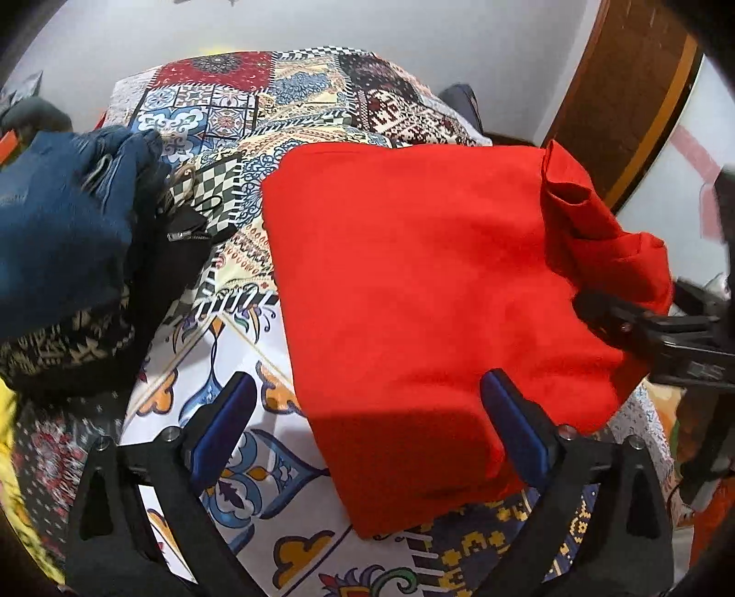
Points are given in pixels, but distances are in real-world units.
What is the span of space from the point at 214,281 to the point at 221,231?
5.8 centimetres

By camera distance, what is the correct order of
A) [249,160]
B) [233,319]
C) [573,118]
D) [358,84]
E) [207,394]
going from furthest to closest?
[573,118] > [358,84] > [249,160] > [233,319] > [207,394]

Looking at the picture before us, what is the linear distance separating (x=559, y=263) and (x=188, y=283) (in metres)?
0.262

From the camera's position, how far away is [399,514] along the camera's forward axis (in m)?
0.097

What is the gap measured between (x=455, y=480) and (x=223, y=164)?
13.19 inches

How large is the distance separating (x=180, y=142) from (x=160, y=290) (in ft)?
1.032

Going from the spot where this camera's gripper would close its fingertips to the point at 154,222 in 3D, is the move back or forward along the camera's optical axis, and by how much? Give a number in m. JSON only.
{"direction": "forward", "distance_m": 0.029}

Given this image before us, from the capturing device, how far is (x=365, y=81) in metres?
0.404

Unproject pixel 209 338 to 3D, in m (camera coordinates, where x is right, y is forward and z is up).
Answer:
(-0.101, 0.159, -0.027)

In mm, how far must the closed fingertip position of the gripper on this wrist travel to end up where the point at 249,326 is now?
78

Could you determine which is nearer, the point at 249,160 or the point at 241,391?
the point at 241,391

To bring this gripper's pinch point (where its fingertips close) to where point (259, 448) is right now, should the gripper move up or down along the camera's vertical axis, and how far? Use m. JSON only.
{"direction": "down", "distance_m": 0.041}

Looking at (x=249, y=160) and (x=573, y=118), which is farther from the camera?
(x=573, y=118)

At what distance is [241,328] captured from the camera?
0.517 ft

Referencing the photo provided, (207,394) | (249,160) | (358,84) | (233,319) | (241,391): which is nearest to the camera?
(241,391)

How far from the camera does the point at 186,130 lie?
12.19 inches

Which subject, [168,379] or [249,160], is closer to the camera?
[168,379]

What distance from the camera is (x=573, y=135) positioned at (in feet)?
4.236

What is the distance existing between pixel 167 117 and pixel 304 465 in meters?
0.492

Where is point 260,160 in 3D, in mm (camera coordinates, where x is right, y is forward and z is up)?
(-108, 247, 137)

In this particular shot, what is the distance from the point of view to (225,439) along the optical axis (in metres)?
0.073

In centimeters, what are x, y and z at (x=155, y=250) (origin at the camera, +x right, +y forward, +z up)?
(-14.5, 15.2, 3.2)

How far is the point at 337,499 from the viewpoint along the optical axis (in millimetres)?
106

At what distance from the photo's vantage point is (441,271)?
0.138 meters

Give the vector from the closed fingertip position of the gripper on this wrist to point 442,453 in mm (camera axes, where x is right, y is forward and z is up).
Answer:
(31, -30, -31)

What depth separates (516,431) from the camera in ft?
0.243

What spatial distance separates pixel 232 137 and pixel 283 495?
1.543ft
